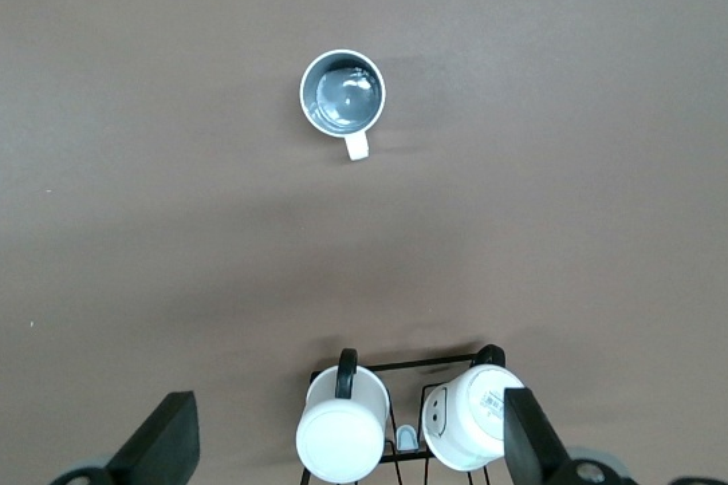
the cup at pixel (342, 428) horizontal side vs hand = Left.
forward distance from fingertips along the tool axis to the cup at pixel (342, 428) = 30 cm.
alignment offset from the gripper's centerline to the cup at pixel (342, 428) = 3 cm left and 18 cm down.
